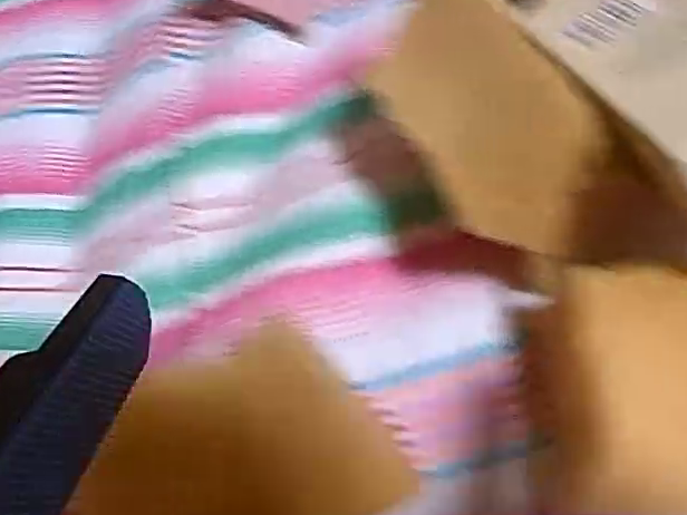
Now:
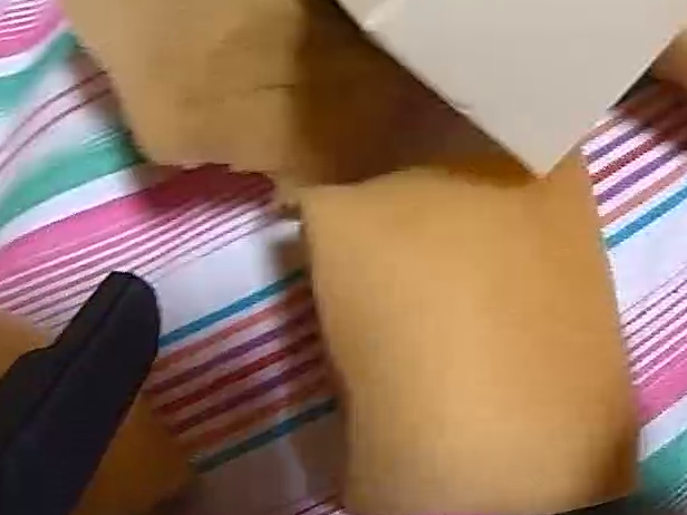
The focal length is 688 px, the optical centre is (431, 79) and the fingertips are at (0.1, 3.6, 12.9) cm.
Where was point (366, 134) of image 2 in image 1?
[611, 232]
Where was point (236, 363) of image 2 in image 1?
[469, 400]
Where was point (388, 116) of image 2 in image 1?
[629, 223]
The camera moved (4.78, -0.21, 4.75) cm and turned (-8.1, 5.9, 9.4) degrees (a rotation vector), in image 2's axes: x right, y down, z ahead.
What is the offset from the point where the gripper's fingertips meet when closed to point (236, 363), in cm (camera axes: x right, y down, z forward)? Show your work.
In image 1: (469, 400)
Lens distortion: too large to triangulate
Depth ≈ 13.9 cm
Right of the camera ≈ -4.3 cm
Down from the camera ≈ 6.3 cm
From the fingertips = (right, down, depth) - fingertips = (-4.3, 6.3, 13.9) - (0.1, 3.6, 12.9) = (-4.4, 2.7, 1.0) cm
Would the fingertips close on that exact spot? no
